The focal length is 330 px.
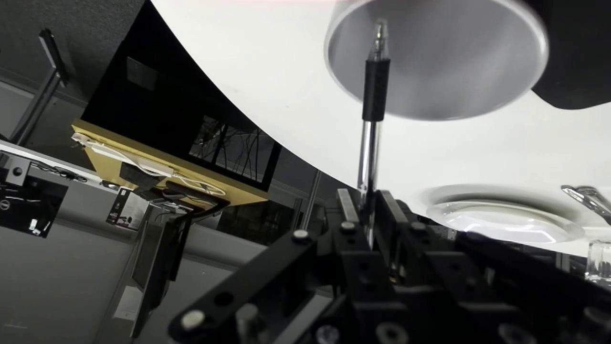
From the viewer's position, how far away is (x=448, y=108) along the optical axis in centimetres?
17.1

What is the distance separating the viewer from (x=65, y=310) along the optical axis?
301.6cm

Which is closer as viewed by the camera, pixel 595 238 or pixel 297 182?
pixel 595 238

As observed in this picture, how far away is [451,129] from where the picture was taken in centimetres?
37.5

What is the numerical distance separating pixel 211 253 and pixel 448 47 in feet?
12.72

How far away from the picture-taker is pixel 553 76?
0.26m

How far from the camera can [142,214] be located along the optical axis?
2237mm

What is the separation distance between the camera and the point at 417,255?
0.11 m

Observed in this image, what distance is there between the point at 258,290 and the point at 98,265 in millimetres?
3740

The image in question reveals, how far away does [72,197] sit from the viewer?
313.0 centimetres

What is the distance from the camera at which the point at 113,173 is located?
1586 mm

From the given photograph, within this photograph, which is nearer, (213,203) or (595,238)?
(595,238)

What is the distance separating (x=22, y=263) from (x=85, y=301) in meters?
0.63

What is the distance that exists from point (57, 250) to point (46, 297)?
1.393 ft

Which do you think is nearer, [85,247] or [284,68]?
[284,68]

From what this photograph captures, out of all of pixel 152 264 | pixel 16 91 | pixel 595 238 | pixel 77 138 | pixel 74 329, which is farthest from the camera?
pixel 74 329

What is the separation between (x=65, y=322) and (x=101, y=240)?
2.528 ft

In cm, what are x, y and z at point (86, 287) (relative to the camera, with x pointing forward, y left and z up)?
(310.3, 203.0, -109.9)

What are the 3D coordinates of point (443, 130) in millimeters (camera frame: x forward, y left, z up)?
(383, -167, 48)

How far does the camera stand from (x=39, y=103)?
2385mm

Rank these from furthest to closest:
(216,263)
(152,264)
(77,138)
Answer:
(216,263), (152,264), (77,138)

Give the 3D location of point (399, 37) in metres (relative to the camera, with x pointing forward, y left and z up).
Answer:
(0.193, -0.058, 0.079)

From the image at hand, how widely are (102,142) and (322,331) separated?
107.6 cm
